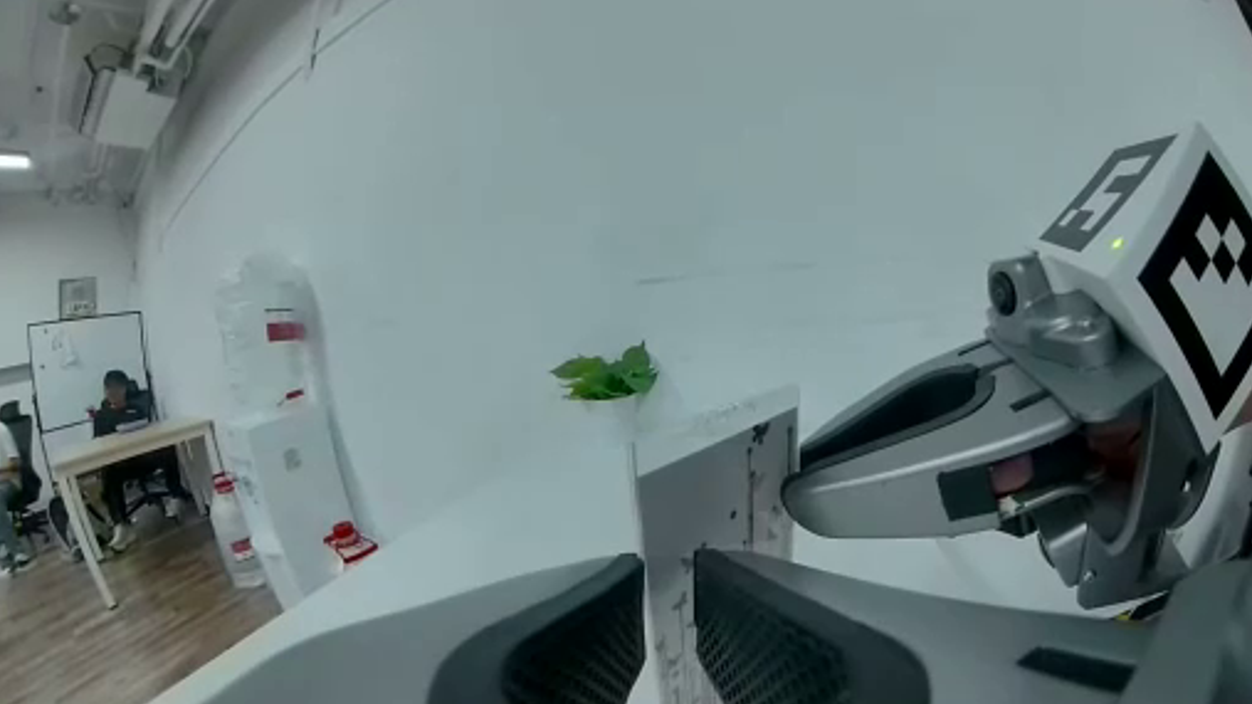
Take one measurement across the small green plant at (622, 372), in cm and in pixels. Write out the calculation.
True size ≈ 17.2 cm
Endpoints: (564, 384), (656, 366)
Size in the image = √((656 - 564)² + (384 - 366)²) = 94 px
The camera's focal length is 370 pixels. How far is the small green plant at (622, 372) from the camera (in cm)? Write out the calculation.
Depth = focal length × true size / size in the image = 370 × 17.2 / 94 = 67.7 cm
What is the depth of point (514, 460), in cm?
80.1
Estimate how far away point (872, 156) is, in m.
0.570
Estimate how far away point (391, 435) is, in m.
0.868
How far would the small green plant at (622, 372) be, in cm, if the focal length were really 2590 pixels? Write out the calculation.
Depth = focal length × true size / size in the image = 2590 × 17.2 / 94 = 473.9 cm
